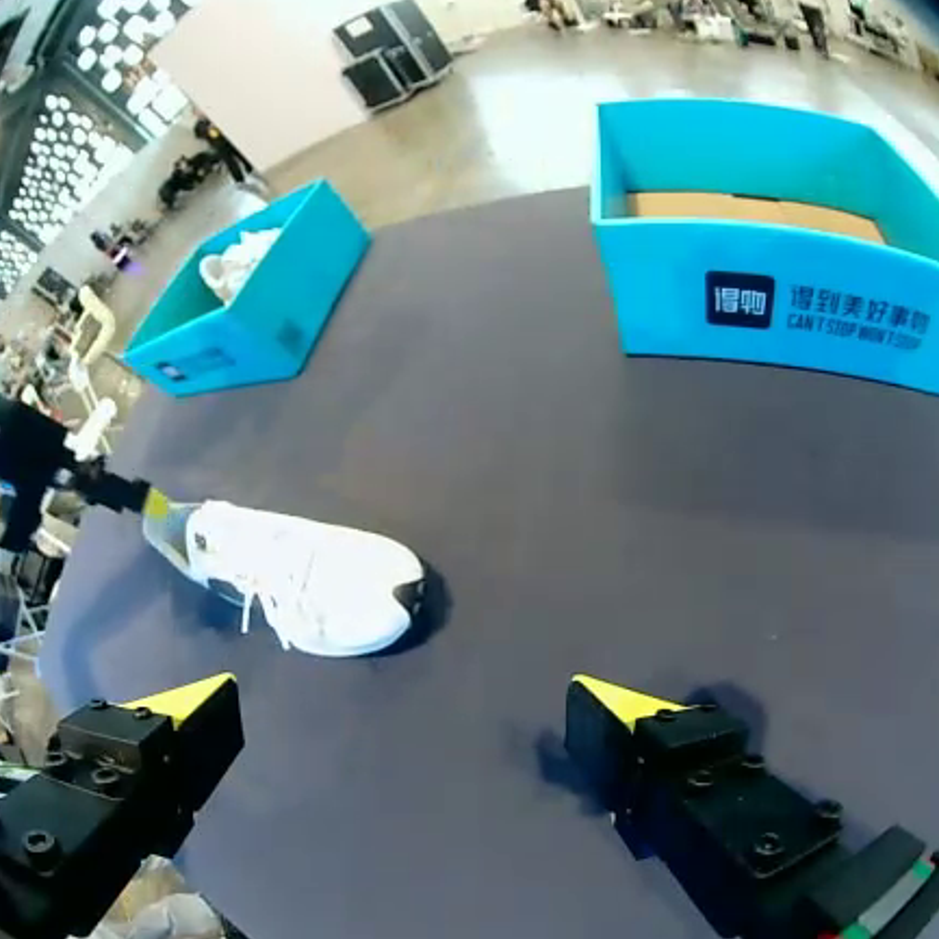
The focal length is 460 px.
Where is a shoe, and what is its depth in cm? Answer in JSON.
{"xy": [339, 590], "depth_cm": 31.9}
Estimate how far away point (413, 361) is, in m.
0.48
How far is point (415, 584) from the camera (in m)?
0.31
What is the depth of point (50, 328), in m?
4.97
